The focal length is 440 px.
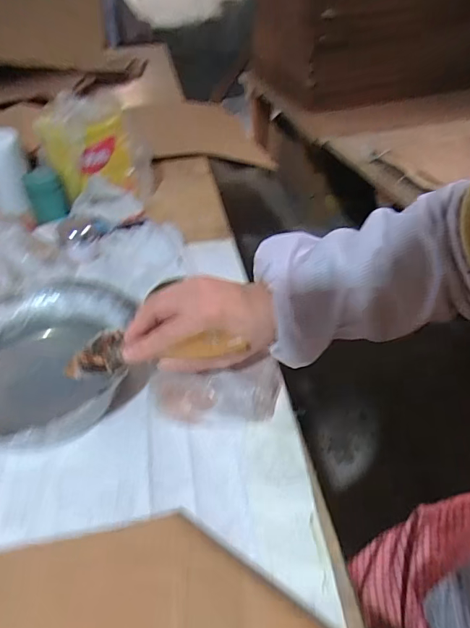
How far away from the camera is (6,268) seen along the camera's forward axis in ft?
2.062

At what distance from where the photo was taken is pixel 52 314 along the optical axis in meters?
0.544

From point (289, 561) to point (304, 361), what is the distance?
161 millimetres

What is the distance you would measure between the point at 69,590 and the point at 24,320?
321 mm

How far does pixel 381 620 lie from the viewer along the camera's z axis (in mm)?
390

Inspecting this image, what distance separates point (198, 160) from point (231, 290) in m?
0.694

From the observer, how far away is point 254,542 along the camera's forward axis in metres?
0.365

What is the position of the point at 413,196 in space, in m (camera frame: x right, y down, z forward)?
(0.479, -0.316, 1.172)

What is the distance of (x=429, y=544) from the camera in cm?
39.4

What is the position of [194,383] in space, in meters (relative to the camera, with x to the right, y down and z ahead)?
(-0.040, 0.068, 0.432)

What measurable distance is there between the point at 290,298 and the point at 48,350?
1.051 feet

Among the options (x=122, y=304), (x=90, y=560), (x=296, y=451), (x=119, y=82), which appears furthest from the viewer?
(x=119, y=82)

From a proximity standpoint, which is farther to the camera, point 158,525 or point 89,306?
point 89,306

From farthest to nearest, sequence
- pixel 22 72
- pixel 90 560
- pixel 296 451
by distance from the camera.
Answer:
pixel 22 72 → pixel 296 451 → pixel 90 560

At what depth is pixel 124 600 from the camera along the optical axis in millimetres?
318

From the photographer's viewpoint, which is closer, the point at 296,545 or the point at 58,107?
the point at 296,545

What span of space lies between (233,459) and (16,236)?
19.13 inches

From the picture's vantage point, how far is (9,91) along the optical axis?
4.473 feet

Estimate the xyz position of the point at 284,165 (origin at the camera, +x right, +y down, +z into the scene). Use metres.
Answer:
(0.192, -0.577, 1.693)

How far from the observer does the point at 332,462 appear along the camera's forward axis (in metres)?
1.147

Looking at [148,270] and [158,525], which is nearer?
[158,525]

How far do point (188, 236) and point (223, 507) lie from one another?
0.481 meters

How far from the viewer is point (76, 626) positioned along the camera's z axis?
0.308 m
